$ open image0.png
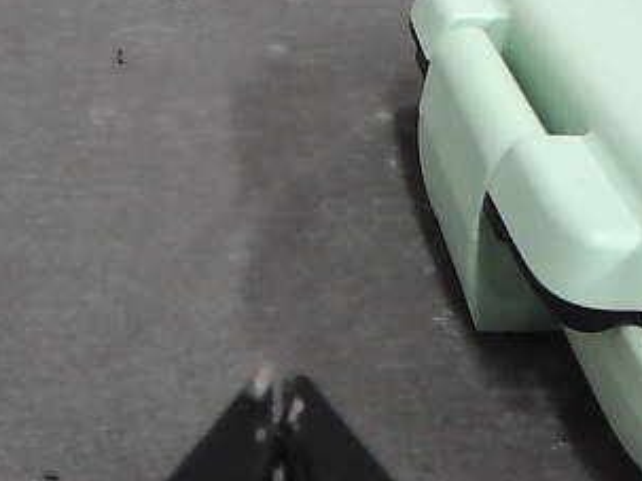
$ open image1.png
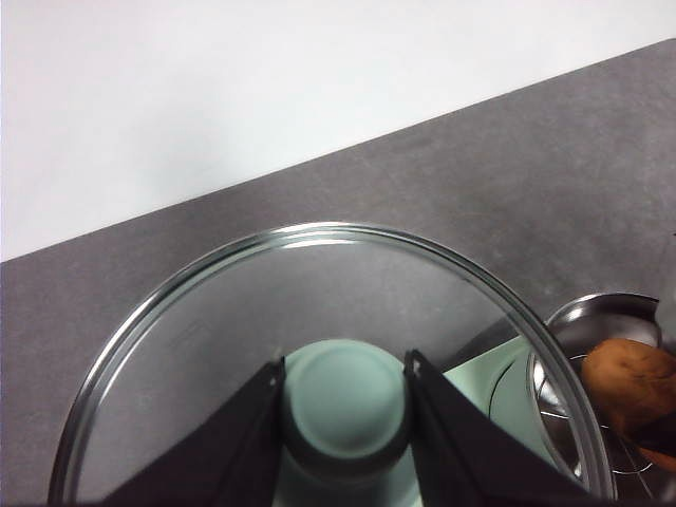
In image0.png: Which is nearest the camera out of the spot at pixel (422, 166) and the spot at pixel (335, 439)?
the spot at pixel (335, 439)
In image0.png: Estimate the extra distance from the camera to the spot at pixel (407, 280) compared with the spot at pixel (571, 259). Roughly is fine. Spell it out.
four inches
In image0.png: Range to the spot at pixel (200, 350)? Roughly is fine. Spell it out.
twelve inches
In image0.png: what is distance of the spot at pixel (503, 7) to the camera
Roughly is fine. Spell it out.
thirteen inches
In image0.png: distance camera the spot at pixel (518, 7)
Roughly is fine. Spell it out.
thirteen inches
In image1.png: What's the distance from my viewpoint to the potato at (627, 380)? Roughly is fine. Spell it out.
twelve inches
